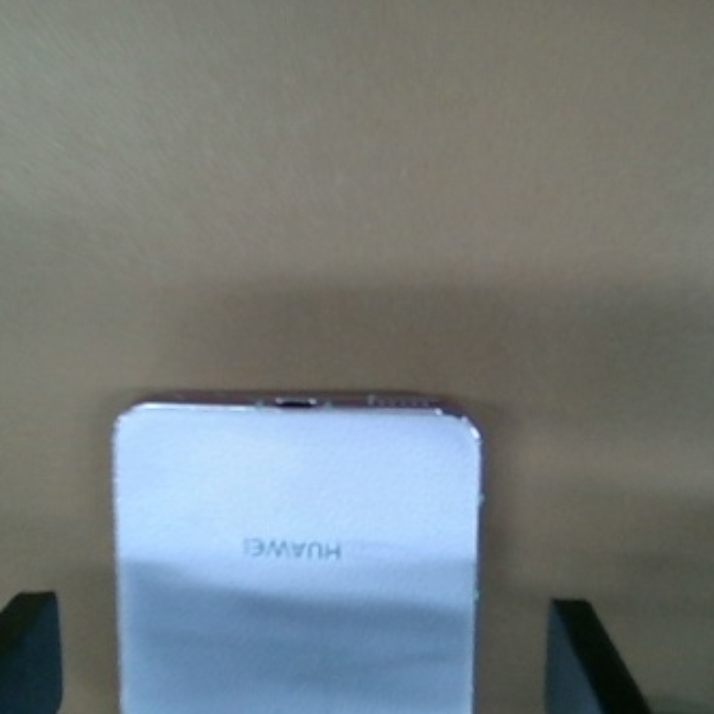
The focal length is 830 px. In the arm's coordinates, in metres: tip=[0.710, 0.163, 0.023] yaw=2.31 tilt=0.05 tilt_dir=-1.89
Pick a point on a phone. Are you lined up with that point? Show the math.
Phone: pixel (298, 529)
Spot straight below the gripper: (314, 606)
Gap right in the picture ≈ -0.003 m
Gap up in the picture ≈ 0.016 m
Picture right, in the arm's axes = (cos(yaw), sin(yaw)) = (cos(2.31), sin(2.31)) = (-0.674, 0.739)
Picture up, in the arm's axes = (-sin(yaw), cos(yaw)) = (-0.739, -0.674)
Move = gap right × picture right + gap up × picture up = -0.003 × (-0.674, 0.739) + 0.016 × (-0.739, -0.674) = (-0.010, -0.013) m
Goal = tip + move = (0.710, 0.163) + (-0.010, -0.013) = (0.700, 0.150) m
Distance to move = √((-0.010)² + (-0.013)²) = 0.016 m
Lined up (within 0.02 m)? 0.016 < 0.02, so yes
